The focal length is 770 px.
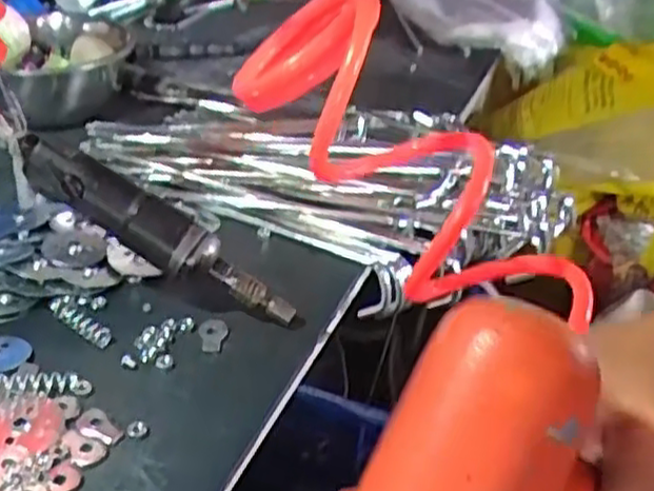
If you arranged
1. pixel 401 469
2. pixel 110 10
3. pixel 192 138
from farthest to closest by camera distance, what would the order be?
pixel 110 10
pixel 192 138
pixel 401 469

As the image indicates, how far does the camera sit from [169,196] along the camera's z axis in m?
0.648

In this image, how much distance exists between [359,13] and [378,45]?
0.737 m

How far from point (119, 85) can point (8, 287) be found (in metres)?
0.356

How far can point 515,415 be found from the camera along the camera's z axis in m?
0.173

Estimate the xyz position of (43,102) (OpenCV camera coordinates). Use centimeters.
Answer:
(-29.1, -14.7, 77.5)

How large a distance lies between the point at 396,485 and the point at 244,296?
13.67 inches

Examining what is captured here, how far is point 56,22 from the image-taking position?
0.834 metres

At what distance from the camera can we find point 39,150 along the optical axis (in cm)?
49.3

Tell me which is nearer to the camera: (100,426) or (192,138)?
(100,426)

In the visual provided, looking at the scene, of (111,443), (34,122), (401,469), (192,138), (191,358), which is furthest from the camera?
(34,122)

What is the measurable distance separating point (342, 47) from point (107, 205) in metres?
0.225

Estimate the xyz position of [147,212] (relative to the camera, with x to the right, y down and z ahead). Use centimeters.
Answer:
(-11.9, -2.2, 50.3)

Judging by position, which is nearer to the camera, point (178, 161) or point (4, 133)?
point (4, 133)

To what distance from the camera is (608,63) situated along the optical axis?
1.100 meters

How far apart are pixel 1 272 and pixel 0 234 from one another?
0.050 meters

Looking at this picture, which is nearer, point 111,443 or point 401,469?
point 401,469

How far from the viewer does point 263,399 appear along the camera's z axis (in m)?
0.466

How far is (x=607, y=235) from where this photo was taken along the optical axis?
112.3 cm

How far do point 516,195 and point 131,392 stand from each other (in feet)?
1.234

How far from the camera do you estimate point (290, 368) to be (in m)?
0.491

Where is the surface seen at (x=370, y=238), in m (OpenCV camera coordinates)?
(0.033, -0.005, 0.600)

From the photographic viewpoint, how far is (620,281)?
3.498 ft
